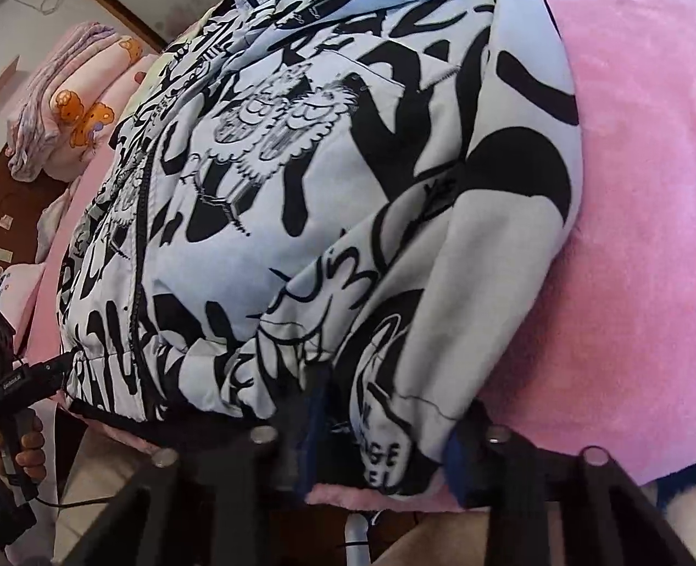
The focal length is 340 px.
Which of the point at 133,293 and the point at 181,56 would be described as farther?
the point at 181,56

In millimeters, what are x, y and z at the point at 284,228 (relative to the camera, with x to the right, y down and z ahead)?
(-23, -19, 116)

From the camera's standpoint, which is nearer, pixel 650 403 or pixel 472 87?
pixel 650 403

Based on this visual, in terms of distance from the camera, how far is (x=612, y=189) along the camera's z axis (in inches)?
2.87

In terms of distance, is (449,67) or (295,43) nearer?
(449,67)

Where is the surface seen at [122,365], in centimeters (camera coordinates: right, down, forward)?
(-15.8, 5.6, 18.9)

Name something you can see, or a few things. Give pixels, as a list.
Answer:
- pink bed cover [679, 179]

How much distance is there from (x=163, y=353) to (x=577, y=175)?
18.4cm

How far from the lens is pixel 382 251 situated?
9.5 centimetres

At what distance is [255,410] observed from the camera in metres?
0.12

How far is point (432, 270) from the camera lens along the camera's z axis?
8.6 centimetres

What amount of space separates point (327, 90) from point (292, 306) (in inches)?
4.20

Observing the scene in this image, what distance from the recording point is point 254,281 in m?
0.12

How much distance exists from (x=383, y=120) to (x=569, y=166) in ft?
0.21

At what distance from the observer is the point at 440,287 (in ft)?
0.25

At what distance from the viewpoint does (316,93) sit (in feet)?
0.48

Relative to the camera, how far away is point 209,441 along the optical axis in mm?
135

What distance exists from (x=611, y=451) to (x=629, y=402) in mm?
15
